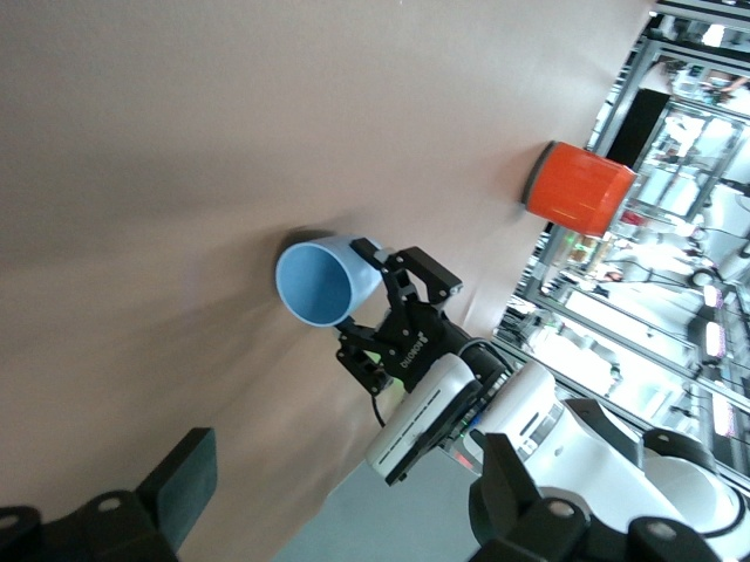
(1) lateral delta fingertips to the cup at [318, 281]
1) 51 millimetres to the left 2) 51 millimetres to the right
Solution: 1)
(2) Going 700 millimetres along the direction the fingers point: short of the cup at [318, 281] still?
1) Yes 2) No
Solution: 2)
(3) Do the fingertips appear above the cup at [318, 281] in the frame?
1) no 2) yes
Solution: 1)
